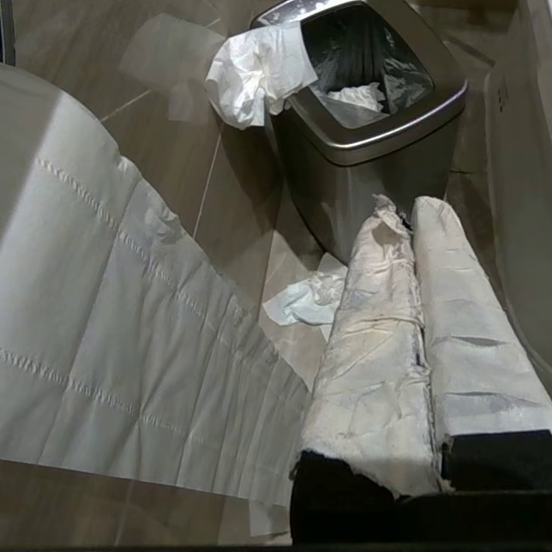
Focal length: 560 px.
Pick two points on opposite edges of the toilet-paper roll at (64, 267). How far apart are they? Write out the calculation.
Real span ≈ 10.4 cm
Endpoints: (32, 463), (90, 112)
Span in pixels = √((90 - 32)² + (463 - 112)²) = 356 px
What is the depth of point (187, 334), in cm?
24.5
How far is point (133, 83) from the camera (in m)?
0.38
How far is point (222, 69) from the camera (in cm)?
52.9
